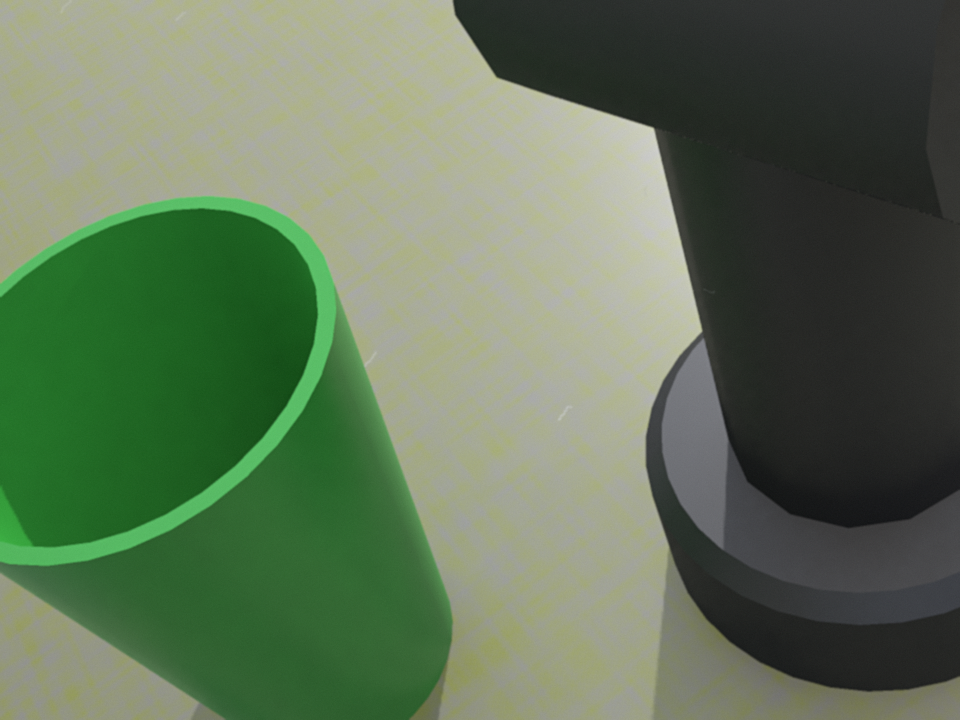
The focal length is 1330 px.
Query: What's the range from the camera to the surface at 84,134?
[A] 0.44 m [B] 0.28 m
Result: A
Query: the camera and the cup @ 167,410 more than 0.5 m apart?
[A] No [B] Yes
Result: A
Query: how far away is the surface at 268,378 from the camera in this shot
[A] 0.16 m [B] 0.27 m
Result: B
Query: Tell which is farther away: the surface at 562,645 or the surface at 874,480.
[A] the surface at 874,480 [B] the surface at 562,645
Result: B
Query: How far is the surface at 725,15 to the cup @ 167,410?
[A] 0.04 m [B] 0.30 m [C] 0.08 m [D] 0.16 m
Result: D
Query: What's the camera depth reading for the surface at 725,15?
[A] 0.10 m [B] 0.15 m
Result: B
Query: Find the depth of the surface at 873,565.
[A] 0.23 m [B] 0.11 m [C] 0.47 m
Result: A
